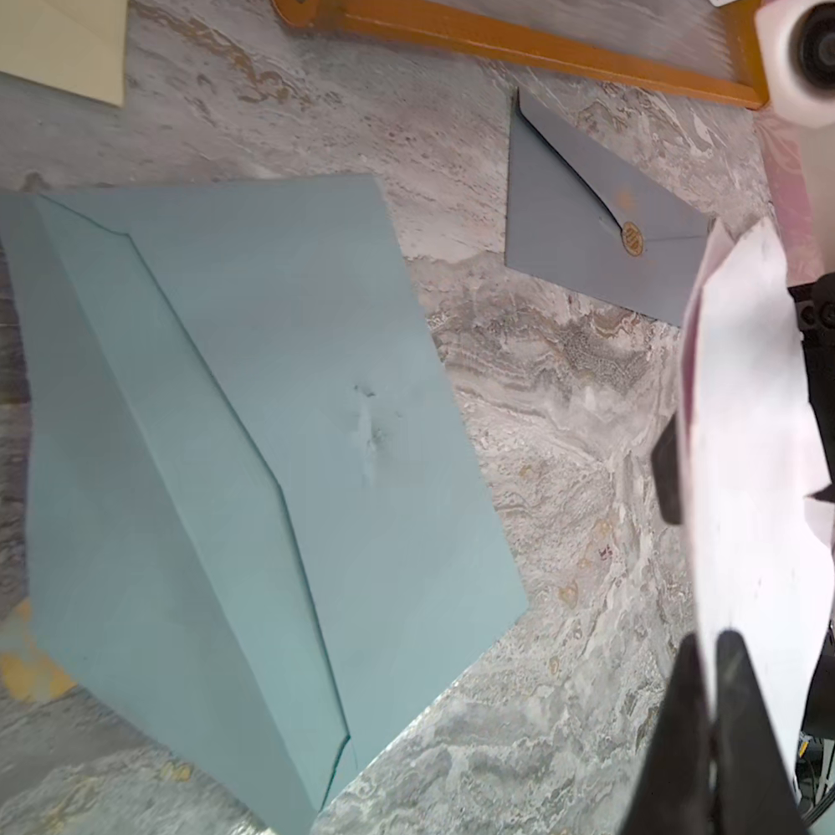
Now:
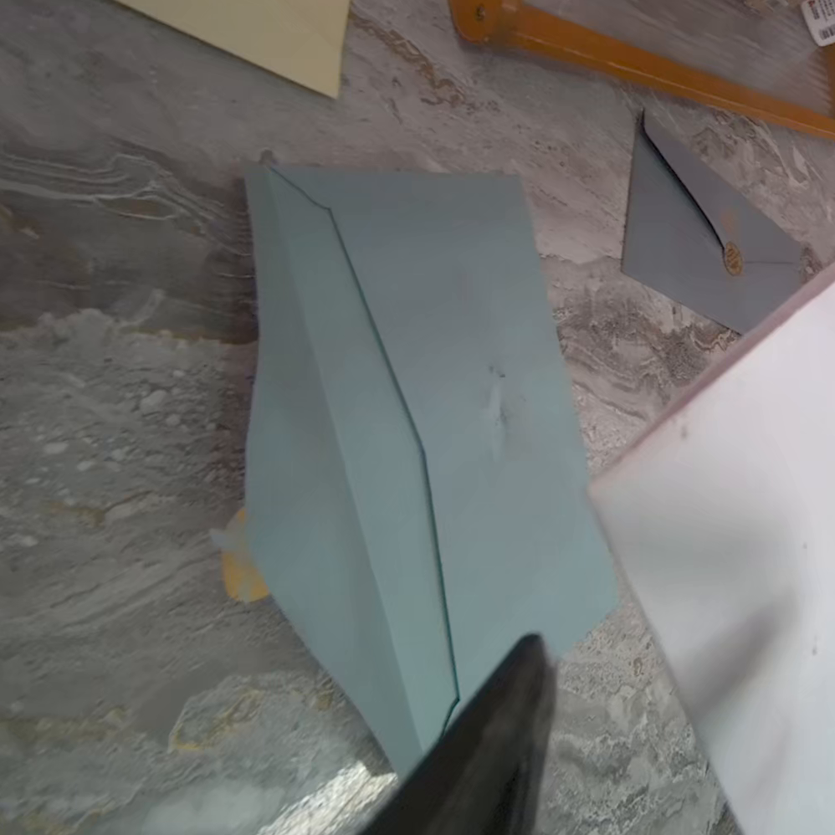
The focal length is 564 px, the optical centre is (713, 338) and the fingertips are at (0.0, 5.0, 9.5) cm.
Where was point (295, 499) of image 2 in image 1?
[105, 570]
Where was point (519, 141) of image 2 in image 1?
[370, 135]
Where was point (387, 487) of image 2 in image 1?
[236, 533]
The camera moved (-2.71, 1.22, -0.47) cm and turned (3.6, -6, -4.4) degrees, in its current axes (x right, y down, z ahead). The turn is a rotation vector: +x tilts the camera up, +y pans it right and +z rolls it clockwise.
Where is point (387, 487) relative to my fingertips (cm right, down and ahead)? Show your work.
In image 1: (236, 533)
Lens distortion: small
Corrected for the turn = (236, 533) rotated by (-3.6, 6, 4.4) degrees = (307, 523)
Parallax in x = 307 - 387 = -80 px
Pixels from centre = 307 - 713 = -406 px
Depth = (focal length * move right - pixels from centre * move ahead) / parallax = (564 * (-2.71) - (-406) * (-0.47)) / (-80) = (-1528.44 - 190.82) / (-80) = -1719.26 / (-80) = 21.5 cm
Right of the camera ~ -12.4 cm
Down from the camera ~ 5.3 cm
From the fingertips = (right, down, depth) - fingertips = (-12.4, 5.3, 21.5) - (0.0, 5.0, 9.5) = (-12.4, 0.3, 12.0) cm
Is that point where the fingertips would close? no
